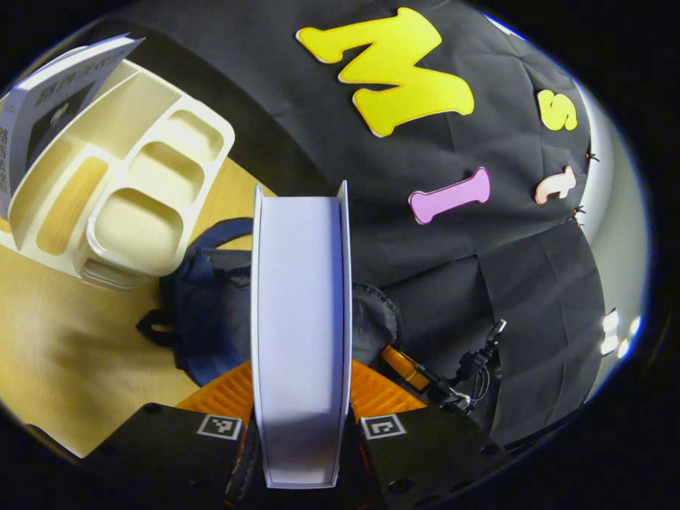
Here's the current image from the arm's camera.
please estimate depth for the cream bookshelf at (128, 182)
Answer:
The depth is 136mm.
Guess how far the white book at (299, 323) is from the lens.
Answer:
I'd say 91mm.
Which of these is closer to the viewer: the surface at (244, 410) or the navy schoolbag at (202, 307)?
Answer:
The surface at (244, 410) is the nearer one.
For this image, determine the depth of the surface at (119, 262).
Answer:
137mm from the camera.
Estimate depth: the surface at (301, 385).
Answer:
It's roughly 84mm from the lens.
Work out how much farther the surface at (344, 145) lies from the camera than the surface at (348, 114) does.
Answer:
It's 84mm deeper.
